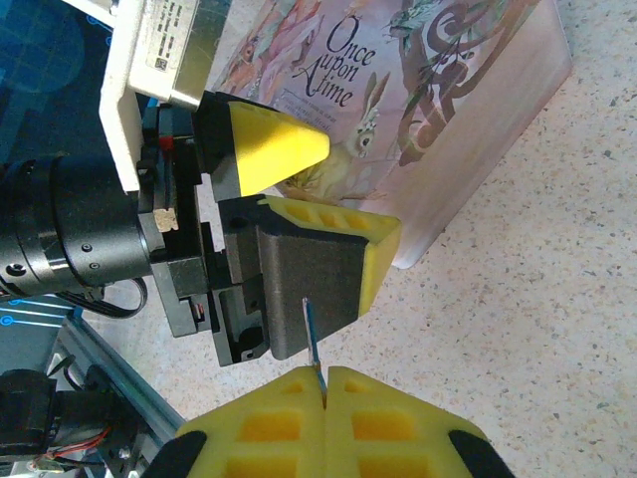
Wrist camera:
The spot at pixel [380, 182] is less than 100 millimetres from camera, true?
nope
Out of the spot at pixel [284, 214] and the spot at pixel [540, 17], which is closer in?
the spot at pixel [284, 214]
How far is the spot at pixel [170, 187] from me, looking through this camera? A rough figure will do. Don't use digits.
one hundred forty-one millimetres
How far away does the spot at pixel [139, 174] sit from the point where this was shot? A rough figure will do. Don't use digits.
one hundred forty-three millimetres
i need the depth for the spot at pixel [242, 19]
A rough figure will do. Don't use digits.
five hundred seventy-two millimetres
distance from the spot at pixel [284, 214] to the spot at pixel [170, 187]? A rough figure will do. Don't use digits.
forty-five millimetres
